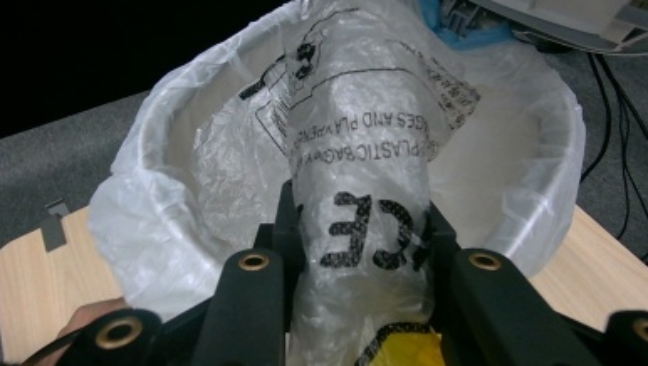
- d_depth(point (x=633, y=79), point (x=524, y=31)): 48.5 inches
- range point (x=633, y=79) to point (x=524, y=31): 65.9 inches
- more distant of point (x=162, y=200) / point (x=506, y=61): point (x=506, y=61)
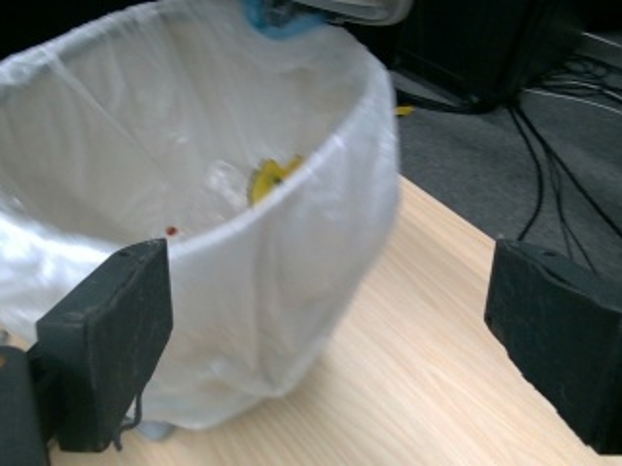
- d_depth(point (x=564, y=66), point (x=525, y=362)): 73.2 inches
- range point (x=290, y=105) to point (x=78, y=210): 6.6 inches
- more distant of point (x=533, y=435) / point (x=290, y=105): point (x=533, y=435)
